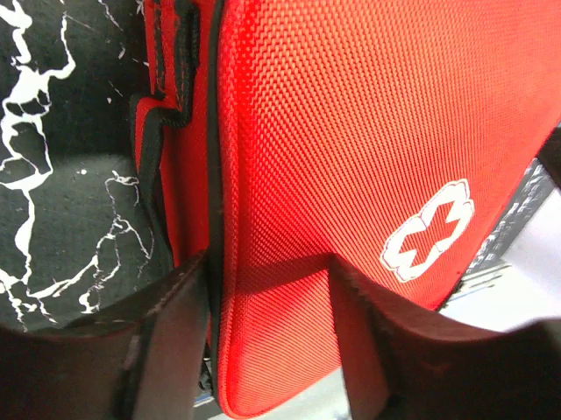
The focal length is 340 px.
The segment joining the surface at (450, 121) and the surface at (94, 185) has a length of 6.8 inches.
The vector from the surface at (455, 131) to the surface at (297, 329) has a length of 4.3 inches.
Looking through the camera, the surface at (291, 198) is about 4.4 inches away.
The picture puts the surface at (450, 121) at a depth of 5.3 inches.
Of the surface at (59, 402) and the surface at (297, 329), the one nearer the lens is the surface at (59, 402).
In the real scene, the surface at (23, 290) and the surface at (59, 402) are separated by 7.3 inches, point to point.
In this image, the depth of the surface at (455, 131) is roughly 5.5 inches.
